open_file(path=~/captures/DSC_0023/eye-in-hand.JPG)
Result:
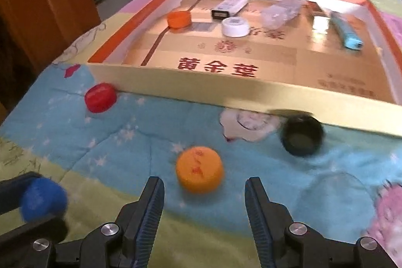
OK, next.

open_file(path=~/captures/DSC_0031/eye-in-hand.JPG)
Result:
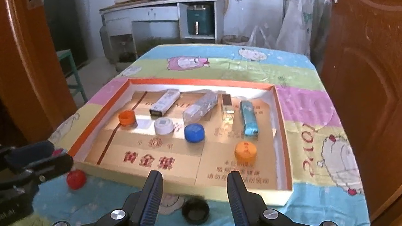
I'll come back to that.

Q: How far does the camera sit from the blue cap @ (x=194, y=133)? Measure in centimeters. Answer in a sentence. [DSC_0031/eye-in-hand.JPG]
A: The image puts the blue cap @ (x=194, y=133) at a depth of 28.1 cm.
